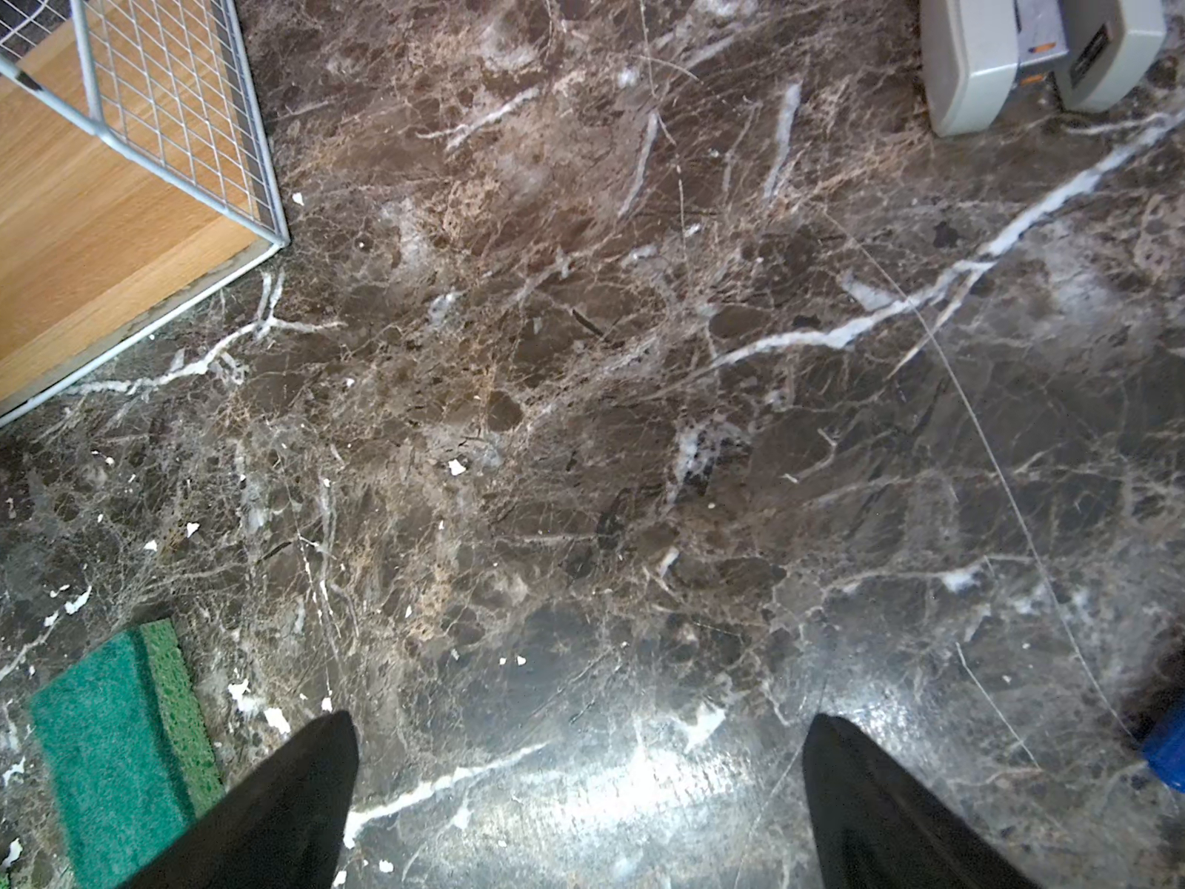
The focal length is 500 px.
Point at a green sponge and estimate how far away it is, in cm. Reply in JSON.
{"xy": [119, 730], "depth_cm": 22.9}
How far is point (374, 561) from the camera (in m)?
0.225
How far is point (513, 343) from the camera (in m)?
0.215
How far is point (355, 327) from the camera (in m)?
0.238
